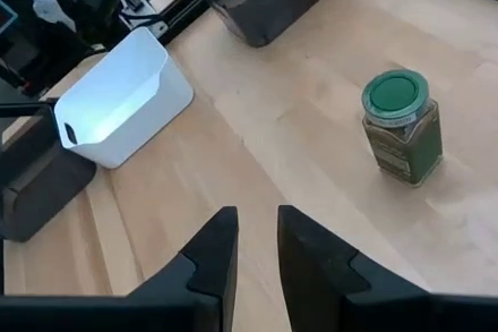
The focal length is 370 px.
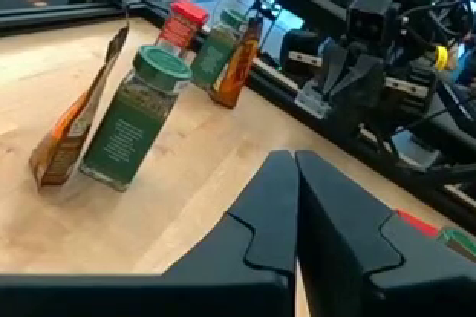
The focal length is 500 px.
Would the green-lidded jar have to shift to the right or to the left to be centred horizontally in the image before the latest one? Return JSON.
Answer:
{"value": "left"}
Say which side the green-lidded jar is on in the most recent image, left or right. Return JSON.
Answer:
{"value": "left"}
